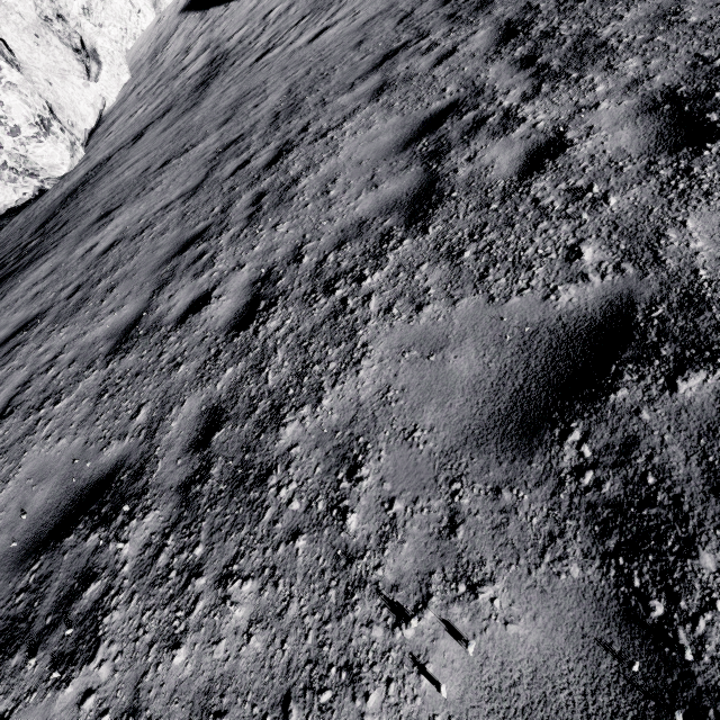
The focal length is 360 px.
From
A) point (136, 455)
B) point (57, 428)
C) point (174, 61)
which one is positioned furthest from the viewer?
point (174, 61)

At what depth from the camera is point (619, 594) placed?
1.47 meters

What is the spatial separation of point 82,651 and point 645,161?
17.3 ft

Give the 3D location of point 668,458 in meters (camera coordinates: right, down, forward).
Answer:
(1.42, 0.45, 1.66)

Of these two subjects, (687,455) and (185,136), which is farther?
(185,136)

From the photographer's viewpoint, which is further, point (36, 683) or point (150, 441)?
point (150, 441)

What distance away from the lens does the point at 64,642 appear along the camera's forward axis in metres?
2.41

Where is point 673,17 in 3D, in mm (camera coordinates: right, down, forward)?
(3357, -3671, 3857)

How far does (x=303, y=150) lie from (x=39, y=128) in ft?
65.1

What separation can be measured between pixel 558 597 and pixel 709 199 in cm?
265

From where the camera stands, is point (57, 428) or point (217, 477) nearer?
point (217, 477)

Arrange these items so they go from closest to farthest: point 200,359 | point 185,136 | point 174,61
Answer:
point 200,359, point 185,136, point 174,61

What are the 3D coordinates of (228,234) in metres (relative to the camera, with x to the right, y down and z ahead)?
(-1.95, -1.86, 5.35)

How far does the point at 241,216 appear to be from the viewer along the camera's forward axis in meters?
5.56

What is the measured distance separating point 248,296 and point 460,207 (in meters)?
2.43

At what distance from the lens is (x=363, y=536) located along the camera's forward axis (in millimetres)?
2018

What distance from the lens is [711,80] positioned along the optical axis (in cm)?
303

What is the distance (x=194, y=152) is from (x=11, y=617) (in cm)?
1023

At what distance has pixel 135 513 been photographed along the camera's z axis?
283 centimetres

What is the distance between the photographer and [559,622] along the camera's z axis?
149 cm

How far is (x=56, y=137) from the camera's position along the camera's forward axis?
18.2m

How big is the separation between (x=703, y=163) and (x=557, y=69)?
263 cm

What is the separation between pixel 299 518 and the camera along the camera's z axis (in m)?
2.24
